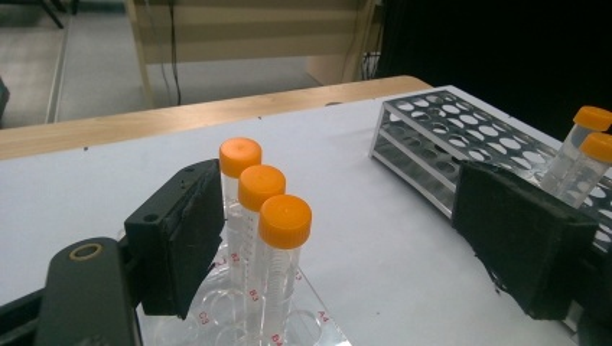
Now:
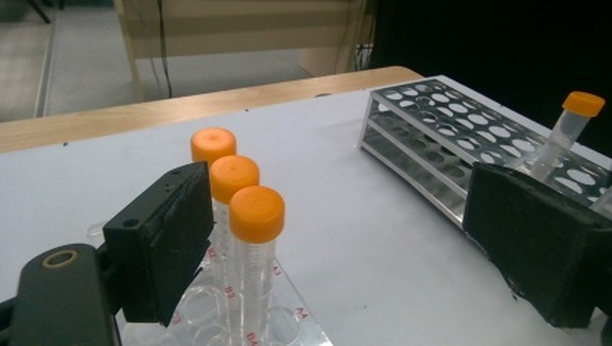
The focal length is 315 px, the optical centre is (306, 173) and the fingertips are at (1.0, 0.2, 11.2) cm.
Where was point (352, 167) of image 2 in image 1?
[364, 176]
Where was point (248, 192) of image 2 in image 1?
[277, 200]
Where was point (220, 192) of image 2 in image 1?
[248, 199]
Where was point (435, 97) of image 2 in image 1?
[446, 108]
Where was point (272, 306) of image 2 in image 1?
[292, 310]
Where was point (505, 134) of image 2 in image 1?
[516, 146]
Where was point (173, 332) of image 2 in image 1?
[200, 333]
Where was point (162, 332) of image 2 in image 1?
[186, 332]
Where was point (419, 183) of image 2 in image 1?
[429, 192]
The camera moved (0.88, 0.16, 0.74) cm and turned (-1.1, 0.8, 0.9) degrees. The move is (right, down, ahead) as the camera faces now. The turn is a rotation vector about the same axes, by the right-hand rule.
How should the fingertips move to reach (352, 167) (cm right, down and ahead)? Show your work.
Match in image 1: (364, 176)
Lens distortion: small
Corrected for the turn = (364, 176) rotated by (1.1, -0.8, -0.9) degrees = (359, 169)
Disparity in x = 359 - 352 = 7 px, too small to triangulate
Estimated depth ≈ 33.9 cm
Right of the camera = (x - centre x) × depth / focal length = (352 - 306) × 33.9 / 315 = 5.0 cm
Down from the camera = (y - centre y) × depth / focal length = (167 - 173) × 33.9 / 315 = -0.6 cm
From the fingertips = (right, down, depth) - fingertips = (5.0, -0.6, 33.9) - (1.0, 0.2, 11.2) = (4.0, -0.8, 22.7) cm
Between the fingers? no
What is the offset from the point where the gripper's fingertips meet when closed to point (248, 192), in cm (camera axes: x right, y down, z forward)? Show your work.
Match in image 1: (277, 200)
Lens distortion: small
Corrected for the turn = (277, 200) rotated by (1.1, -0.8, -0.9) degrees = (273, 194)
Disparity in x = 273 - 248 = 25 px
Pixels from centre = 273 - 306 = -33 px
Depth = (focal length × move right - pixels from centre × move ahead) / disparity = (315 × 0.88 - (-33) × 0.74) / 25 = (277.2 - (-24.42)) / 25 = 301.62 / 25 = 12.1 cm
Right of the camera = (x - centre x) × depth / focal length = (248 - 306) × 12.1 / 315 = -2.2 cm
Down from the camera = (y - centre y) × depth / focal length = (192 - 173) × 12.1 / 315 = 0.7 cm
From the fingertips = (right, down, depth) - fingertips = (-2.2, 0.7, 12.1) - (1.0, 0.2, 11.2) = (-3.2, 0.5, 0.9) cm
Between the fingers? maybe
